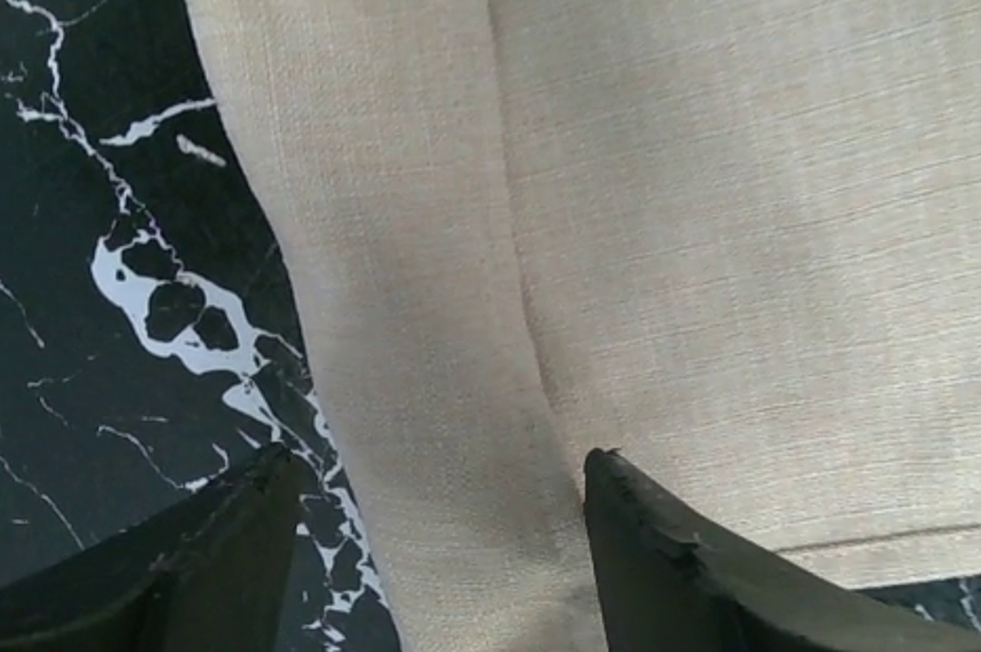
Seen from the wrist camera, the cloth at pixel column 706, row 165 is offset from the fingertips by 0.047 metres to the right.
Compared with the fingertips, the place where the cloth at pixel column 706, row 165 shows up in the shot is higher.
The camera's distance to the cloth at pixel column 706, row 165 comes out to 0.146 metres.
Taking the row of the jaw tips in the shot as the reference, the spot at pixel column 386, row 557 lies below it.
